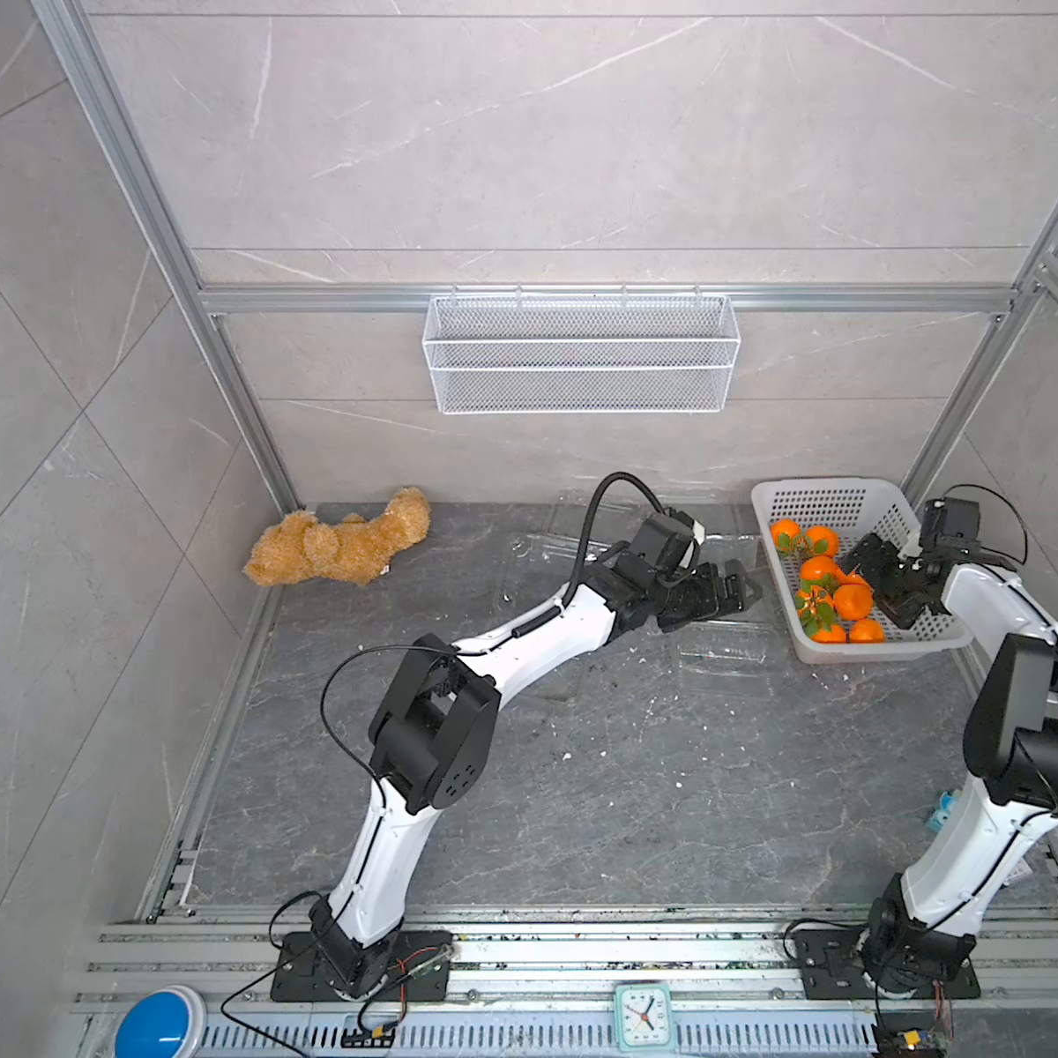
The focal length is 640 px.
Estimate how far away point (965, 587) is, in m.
0.676
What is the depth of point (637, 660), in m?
1.022
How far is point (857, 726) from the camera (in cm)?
95.0
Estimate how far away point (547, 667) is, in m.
0.620
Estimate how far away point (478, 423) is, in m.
1.125
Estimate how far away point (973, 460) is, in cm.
107.5
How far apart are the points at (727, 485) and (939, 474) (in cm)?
38.0
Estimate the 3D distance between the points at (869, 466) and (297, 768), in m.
1.101
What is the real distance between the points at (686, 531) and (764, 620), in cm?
40.3
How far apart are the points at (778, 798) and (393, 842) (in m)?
0.545
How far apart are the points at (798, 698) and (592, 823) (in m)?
0.370
